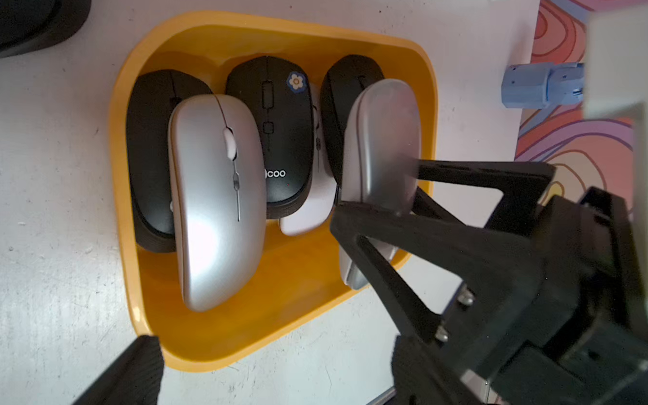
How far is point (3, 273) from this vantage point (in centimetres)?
14.1

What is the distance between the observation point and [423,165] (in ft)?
0.691

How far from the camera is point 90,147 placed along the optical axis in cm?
15.5

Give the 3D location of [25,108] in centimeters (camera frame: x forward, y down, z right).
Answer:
(13.2, -4.2, -14.3)

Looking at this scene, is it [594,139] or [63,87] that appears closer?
[63,87]

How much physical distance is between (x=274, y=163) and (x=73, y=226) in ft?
0.380

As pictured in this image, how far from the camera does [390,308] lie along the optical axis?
0.166 m

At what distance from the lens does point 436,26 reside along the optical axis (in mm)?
370

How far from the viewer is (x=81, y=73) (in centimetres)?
14.5

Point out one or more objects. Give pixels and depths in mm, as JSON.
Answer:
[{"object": "silver mouse", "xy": [383, 146], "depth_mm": 174}]

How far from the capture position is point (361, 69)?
22.0 centimetres

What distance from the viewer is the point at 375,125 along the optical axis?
170mm

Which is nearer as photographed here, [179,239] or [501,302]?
[501,302]

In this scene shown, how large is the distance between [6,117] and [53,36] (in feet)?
0.142

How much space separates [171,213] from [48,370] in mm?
111

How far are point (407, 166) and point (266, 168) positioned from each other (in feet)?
0.266

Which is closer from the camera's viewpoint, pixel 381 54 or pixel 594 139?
pixel 381 54

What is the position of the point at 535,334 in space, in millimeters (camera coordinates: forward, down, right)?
(124, 40, 68)
